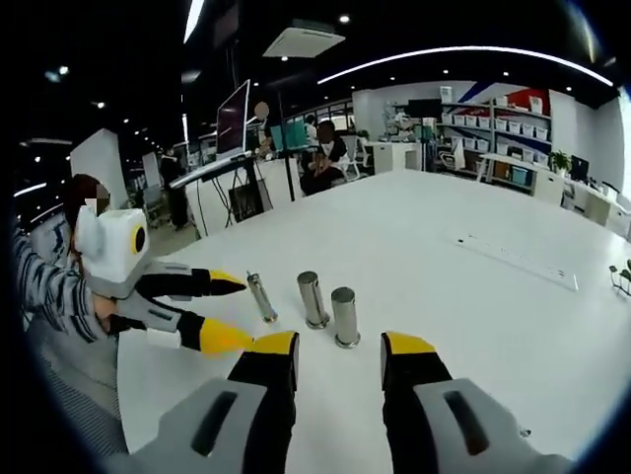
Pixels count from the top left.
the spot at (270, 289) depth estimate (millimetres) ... 276
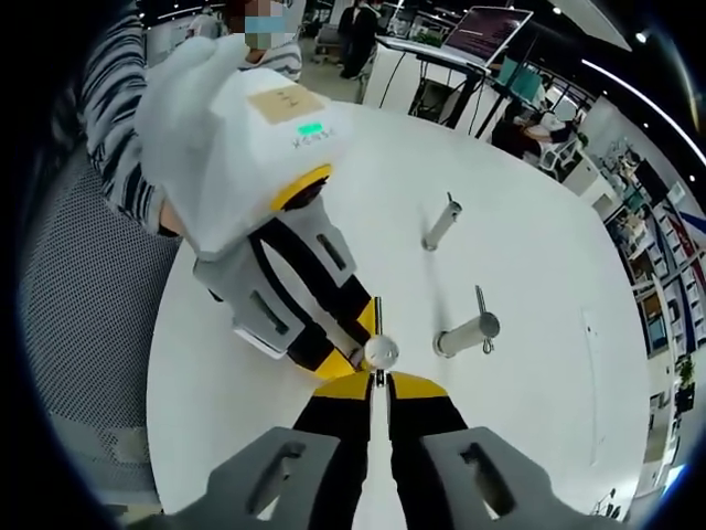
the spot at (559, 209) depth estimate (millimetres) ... 422
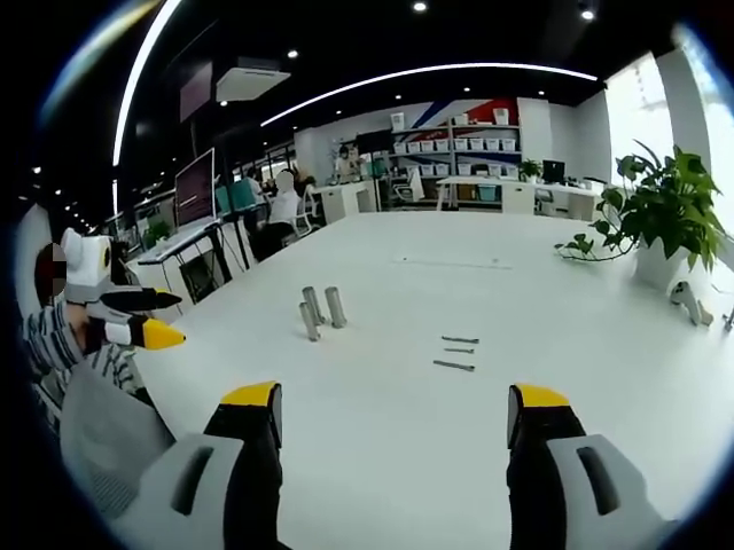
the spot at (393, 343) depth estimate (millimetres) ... 332
